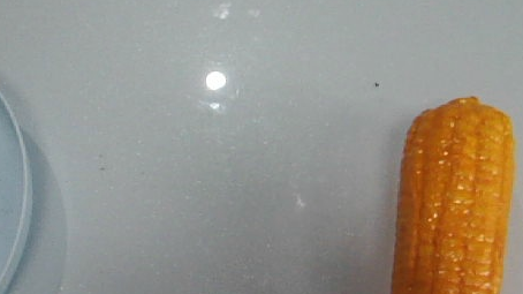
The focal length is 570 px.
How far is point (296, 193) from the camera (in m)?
0.269
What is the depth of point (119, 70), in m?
0.297
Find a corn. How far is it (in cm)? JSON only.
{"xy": [457, 172], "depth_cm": 21.7}
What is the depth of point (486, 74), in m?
0.274
